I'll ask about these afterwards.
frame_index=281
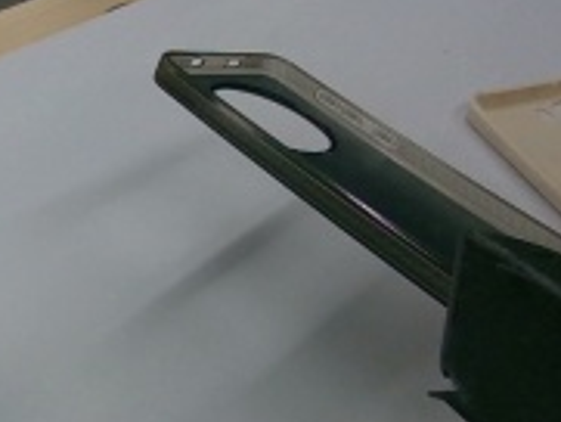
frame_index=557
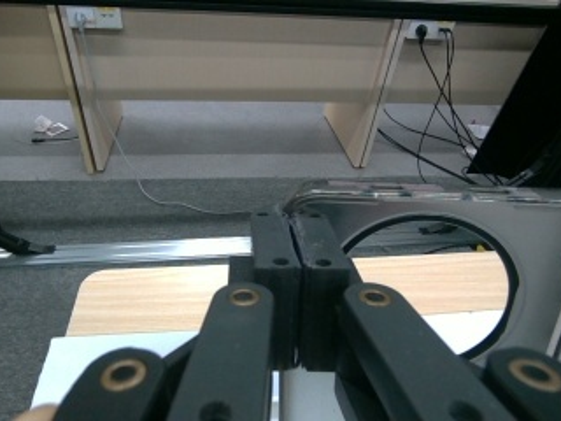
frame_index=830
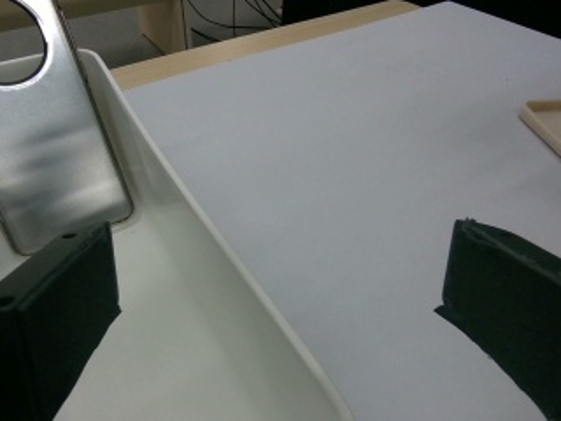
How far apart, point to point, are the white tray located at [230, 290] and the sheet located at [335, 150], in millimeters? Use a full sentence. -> The distance separating the white tray located at [230, 290] and the sheet located at [335, 150] is roughly 214 mm.
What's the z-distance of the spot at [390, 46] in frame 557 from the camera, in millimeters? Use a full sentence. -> From the lens, the spot at [390, 46] in frame 557 is about 1453 mm away.
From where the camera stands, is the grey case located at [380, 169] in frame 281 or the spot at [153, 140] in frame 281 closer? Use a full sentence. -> Weighing the grey case located at [380, 169] in frame 281 against the spot at [153, 140] in frame 281 for camera distance, the nearer is the grey case located at [380, 169] in frame 281.
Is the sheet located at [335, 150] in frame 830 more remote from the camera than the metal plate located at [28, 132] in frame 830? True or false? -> True.
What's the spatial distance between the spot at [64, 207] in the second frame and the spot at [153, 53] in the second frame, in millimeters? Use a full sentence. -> The direct distance between the spot at [64, 207] in the second frame and the spot at [153, 53] in the second frame works out to 682 mm.
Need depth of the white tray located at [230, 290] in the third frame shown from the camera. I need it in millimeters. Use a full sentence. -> The z-distance from the camera to the white tray located at [230, 290] in the third frame shown is 152 mm.
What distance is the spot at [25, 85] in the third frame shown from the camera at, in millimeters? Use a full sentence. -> The distance from the camera to the spot at [25, 85] in the third frame shown comes out to 219 mm.
